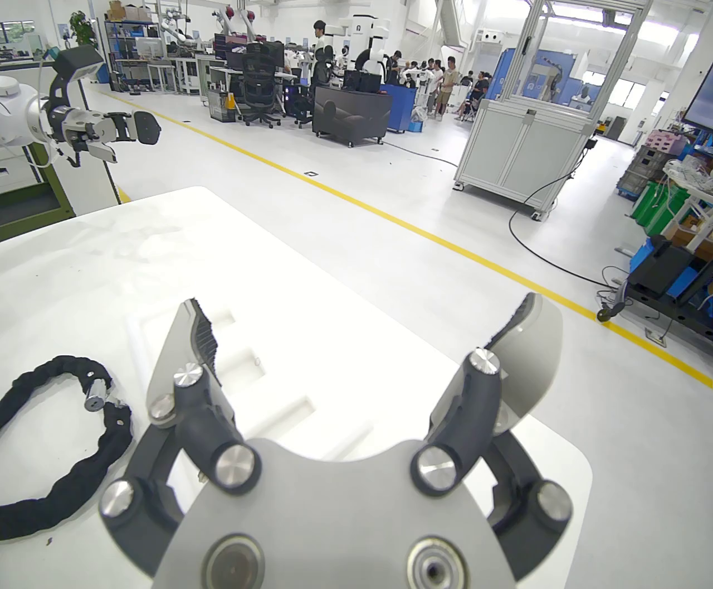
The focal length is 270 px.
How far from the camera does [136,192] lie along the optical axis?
193.5 centimetres

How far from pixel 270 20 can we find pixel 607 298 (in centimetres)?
809.9

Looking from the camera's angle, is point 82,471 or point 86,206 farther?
point 86,206

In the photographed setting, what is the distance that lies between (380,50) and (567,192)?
132.46 inches

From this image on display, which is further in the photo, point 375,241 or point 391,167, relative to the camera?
point 391,167

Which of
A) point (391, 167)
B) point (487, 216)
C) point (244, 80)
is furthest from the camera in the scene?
point (244, 80)

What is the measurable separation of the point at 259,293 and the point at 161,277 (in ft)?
0.667

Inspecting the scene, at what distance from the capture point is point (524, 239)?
88.69 inches

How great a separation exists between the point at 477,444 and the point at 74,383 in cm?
46.4

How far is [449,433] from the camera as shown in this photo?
0.066 meters

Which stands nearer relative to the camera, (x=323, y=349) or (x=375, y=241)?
(x=323, y=349)

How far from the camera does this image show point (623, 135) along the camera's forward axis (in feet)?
15.550

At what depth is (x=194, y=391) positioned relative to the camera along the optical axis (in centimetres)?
7.9

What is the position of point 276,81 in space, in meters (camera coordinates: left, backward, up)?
(1.059, -3.822, 3.003)

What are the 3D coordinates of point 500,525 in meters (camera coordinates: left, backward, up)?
(-0.041, -0.064, -0.064)

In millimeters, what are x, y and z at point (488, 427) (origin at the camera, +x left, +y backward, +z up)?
(-38, -68, -38)

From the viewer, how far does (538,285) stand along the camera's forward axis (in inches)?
67.48

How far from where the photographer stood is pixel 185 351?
3.68 inches

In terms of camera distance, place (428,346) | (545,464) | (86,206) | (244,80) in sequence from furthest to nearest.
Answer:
(244,80) > (86,206) > (428,346) > (545,464)

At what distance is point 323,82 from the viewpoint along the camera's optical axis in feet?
11.731

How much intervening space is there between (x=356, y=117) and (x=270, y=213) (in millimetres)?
2222

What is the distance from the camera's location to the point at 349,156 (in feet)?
11.091

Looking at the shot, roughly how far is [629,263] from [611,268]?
14.70 inches
